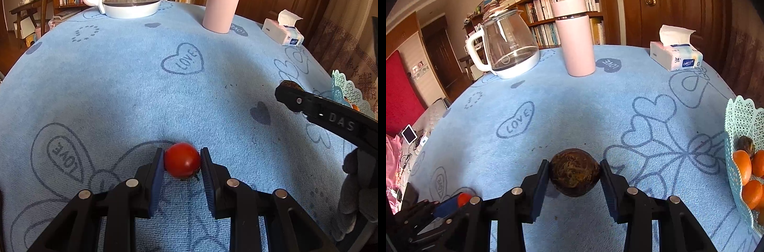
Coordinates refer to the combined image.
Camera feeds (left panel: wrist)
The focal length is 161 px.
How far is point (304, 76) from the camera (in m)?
0.275
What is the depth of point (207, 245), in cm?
8.3
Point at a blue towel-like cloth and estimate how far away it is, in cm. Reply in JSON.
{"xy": [132, 85], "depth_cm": 16.9}
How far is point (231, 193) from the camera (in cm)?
7.0
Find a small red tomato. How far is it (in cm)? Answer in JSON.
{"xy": [182, 160], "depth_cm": 10.7}
